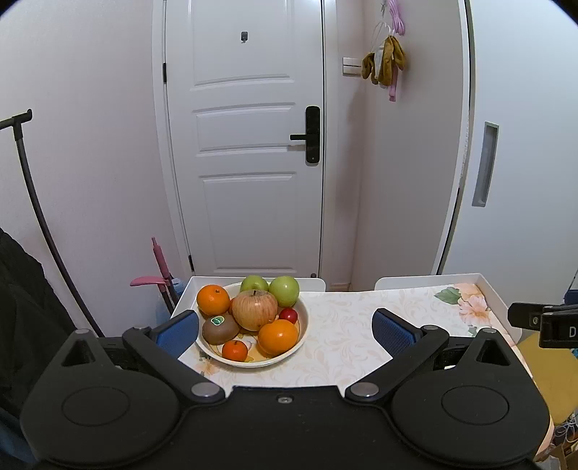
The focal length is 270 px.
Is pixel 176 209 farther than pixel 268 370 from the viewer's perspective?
Yes

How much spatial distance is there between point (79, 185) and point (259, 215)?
913 millimetres

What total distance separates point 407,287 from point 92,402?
22.68 inches

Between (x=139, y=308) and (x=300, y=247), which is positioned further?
(x=300, y=247)

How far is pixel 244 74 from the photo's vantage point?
104.8 centimetres

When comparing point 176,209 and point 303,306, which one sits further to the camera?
point 176,209

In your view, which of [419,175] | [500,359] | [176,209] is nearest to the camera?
[500,359]

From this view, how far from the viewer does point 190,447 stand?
4.1 centimetres

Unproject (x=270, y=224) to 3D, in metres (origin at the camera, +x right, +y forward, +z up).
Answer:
(-0.079, 1.429, 0.136)

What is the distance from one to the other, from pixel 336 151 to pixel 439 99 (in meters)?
0.760

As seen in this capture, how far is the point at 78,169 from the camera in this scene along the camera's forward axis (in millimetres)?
644

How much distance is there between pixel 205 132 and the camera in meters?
1.187

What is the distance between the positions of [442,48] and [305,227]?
3.654 feet

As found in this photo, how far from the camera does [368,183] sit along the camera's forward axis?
1.156 metres

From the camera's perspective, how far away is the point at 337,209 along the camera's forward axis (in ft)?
4.514

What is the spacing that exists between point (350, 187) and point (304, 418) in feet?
4.423

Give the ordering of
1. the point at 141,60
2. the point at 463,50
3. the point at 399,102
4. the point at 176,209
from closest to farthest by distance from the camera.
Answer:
1. the point at 463,50
2. the point at 399,102
3. the point at 141,60
4. the point at 176,209

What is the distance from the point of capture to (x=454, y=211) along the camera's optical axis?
0.535 metres

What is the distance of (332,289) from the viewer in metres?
1.646

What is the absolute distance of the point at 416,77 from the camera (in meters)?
0.556

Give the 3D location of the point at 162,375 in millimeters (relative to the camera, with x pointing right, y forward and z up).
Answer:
(-34, 64, -35)

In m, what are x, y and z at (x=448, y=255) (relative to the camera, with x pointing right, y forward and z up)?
(0.403, 0.579, -0.014)

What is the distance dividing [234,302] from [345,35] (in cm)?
123.6
